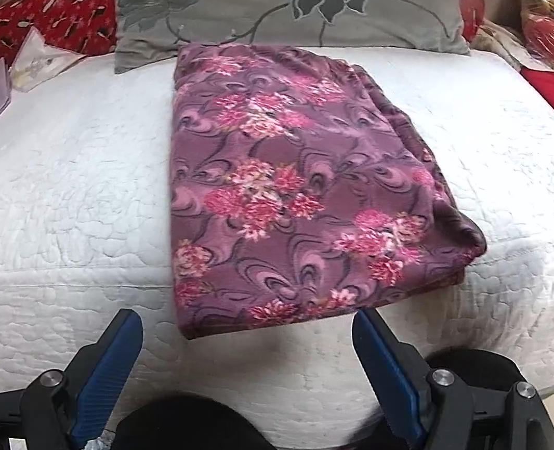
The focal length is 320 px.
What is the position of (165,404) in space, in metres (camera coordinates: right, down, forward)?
(-0.086, 0.143, 0.213)

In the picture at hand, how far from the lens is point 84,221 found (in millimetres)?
258

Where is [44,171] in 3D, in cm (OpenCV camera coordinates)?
(-28.6, -6.7, 31.4)

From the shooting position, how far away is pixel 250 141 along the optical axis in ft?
0.77

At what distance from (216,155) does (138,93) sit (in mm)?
257

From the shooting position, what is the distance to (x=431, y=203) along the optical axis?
0.23 meters

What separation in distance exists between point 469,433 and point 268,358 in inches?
7.17

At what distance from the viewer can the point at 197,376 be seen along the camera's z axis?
21.6 centimetres

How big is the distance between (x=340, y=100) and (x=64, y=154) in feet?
1.09

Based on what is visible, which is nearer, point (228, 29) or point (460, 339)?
point (460, 339)

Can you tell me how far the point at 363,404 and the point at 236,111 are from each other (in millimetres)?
263

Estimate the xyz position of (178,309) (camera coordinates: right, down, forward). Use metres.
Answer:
(-0.063, 0.055, 0.194)

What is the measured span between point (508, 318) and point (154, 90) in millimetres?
500

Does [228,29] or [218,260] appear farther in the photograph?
[228,29]

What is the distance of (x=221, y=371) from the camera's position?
0.711ft

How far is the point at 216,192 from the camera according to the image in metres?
0.22

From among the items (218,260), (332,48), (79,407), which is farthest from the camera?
(332,48)

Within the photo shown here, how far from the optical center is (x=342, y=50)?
0.46m

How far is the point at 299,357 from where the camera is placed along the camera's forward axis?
8.64 inches

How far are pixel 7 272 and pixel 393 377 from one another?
13.53 inches

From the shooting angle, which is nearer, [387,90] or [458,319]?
[458,319]

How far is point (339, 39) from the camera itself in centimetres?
46.3

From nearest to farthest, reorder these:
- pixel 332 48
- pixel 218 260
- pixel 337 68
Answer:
pixel 218 260 → pixel 337 68 → pixel 332 48
